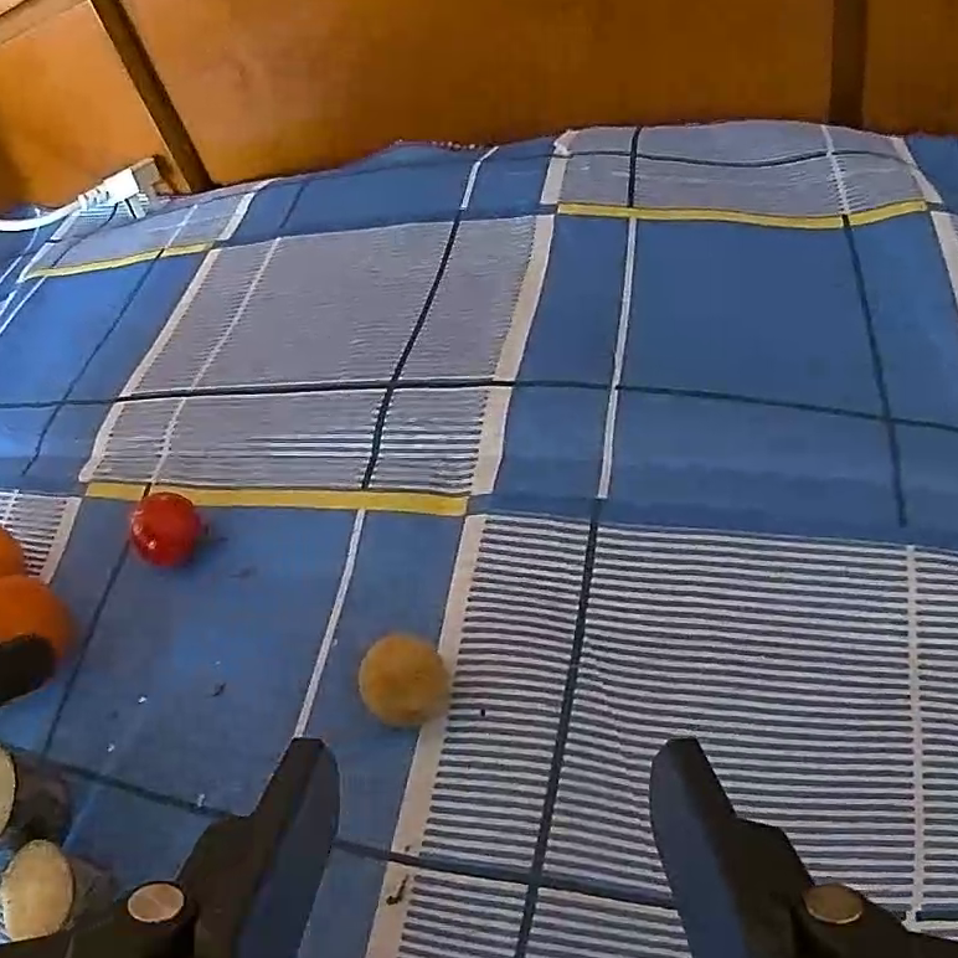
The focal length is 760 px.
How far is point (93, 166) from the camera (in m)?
0.41
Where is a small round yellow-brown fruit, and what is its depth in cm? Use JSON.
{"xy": [401, 679], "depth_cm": 19.6}
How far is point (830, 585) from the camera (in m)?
0.20
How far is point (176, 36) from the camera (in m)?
0.33
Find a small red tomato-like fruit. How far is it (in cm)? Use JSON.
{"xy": [168, 528], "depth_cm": 24.1}
